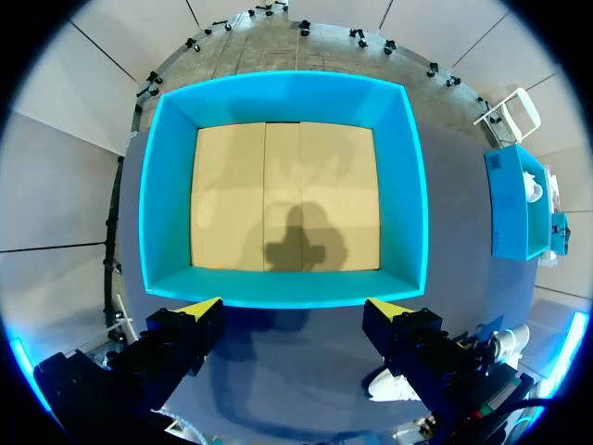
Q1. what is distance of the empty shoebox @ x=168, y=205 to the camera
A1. That's 10.4 inches.

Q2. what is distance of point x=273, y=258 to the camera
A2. That's 13.3 inches.

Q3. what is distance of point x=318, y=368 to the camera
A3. That's 13.5 inches.

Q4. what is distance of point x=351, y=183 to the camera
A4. That's 13.3 inches.

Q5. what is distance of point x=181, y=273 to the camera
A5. That's 11.0 inches.

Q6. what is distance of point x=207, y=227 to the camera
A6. That's 13.3 inches.

